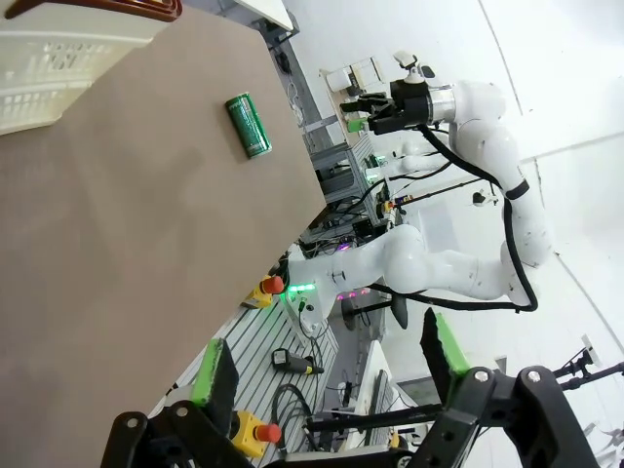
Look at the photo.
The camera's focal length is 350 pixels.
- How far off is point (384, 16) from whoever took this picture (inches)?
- 139.0 in.
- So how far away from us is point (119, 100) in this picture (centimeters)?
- 41.1 cm.
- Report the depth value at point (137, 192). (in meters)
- 0.419 m.
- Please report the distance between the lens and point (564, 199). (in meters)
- 3.758 m.
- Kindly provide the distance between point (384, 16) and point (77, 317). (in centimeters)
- 435.5 cm.
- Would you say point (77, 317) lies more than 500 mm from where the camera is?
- Nope.
